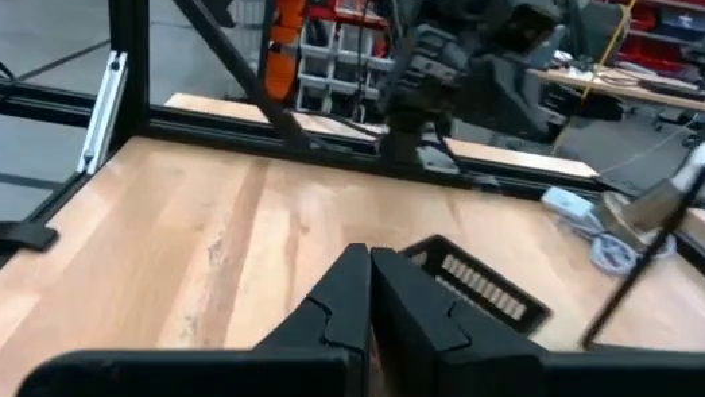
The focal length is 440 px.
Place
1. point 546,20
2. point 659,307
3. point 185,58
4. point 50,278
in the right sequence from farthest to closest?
1. point 185,58
2. point 659,307
3. point 546,20
4. point 50,278

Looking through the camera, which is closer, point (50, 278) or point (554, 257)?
point (50, 278)

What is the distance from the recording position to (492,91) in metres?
0.364

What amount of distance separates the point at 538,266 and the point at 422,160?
0.211 meters

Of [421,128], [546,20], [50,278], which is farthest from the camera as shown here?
[421,128]

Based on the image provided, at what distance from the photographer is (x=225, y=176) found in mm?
518

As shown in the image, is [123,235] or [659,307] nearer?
[123,235]

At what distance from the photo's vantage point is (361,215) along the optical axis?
50.9 centimetres

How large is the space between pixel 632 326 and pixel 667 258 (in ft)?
0.597

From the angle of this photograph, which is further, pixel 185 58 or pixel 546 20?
pixel 185 58

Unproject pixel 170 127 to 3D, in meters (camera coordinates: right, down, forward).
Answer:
(-0.244, -0.094, 0.563)

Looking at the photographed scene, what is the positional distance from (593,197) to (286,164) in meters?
0.429

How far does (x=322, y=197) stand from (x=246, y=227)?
0.114 meters

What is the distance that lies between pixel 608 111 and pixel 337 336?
318.4 cm

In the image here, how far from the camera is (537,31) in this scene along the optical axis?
1.252ft

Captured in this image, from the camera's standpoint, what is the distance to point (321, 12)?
2.357 meters

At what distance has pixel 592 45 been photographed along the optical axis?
256.3cm

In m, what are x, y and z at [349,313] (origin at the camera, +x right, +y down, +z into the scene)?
(-0.001, 0.018, 0.068)

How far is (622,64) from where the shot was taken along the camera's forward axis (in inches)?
108.20

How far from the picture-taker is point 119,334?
301 millimetres

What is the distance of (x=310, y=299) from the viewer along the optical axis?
0.073m

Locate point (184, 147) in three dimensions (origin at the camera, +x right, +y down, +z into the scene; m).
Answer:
(-0.221, -0.066, 0.553)

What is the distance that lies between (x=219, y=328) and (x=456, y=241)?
287 mm
